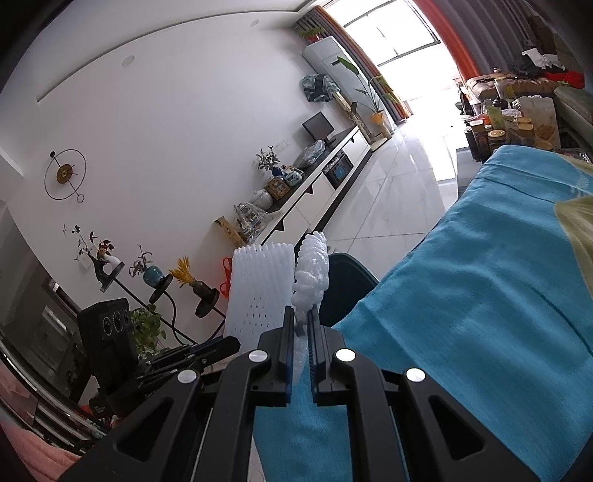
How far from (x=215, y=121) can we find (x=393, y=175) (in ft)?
5.20

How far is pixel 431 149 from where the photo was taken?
1658 mm

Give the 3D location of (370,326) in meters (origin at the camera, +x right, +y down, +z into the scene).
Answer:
(0.054, 0.052, 0.160)

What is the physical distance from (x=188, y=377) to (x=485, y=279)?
178mm

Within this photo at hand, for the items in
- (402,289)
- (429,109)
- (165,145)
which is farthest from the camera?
(429,109)

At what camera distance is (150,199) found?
1.30 m

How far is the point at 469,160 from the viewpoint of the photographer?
2.242 feet

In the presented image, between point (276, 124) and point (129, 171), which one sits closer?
point (129, 171)

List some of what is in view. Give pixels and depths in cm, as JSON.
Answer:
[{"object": "bin", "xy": [344, 285], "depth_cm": 35.2}]

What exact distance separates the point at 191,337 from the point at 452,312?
1639 millimetres

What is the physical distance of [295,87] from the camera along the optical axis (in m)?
2.10

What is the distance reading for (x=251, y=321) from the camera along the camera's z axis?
21.3 centimetres

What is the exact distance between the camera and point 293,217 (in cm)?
164.4

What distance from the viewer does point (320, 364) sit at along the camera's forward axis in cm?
7.9

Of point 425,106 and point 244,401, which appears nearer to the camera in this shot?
point 244,401

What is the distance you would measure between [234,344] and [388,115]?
3.28m

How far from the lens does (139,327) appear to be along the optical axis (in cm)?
104.3

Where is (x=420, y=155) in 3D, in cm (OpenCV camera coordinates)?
(110.7, -91.9, 170.8)
